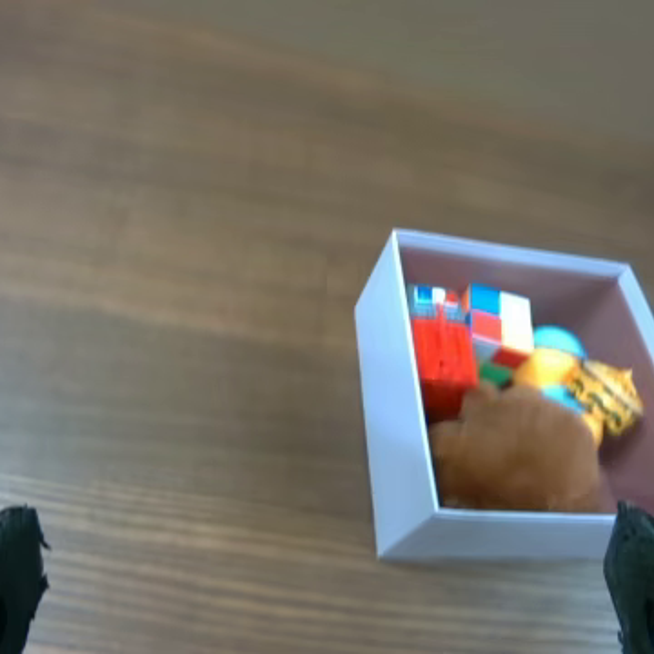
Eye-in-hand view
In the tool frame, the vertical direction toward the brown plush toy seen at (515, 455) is down.
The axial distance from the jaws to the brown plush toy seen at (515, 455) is 21.0 cm.
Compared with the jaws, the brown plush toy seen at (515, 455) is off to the right.
